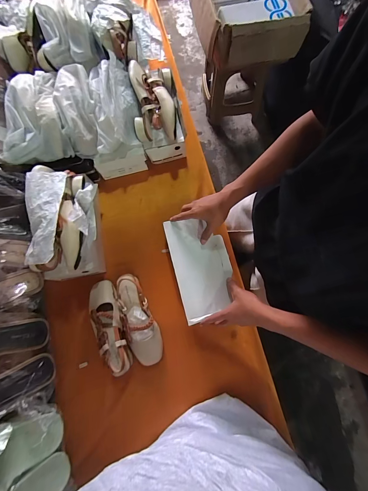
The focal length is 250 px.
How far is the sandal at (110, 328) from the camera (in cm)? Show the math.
Opposite edges: (98, 282), (121, 376)
True size: about 24.6 cm
Apparent size = sqrt((121 - 98)^2 + (376 - 282)^2) = 97 px
Depth = focal length * true size / apparent size = 250 * 24.6 / 97 = 63.4 cm
